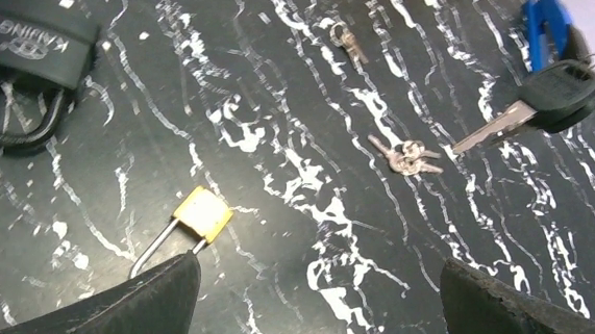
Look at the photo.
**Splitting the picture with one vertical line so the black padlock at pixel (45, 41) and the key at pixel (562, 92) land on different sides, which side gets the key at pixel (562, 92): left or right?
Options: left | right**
right

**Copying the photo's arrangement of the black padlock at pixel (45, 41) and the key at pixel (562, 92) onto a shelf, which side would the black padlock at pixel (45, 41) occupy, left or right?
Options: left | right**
left

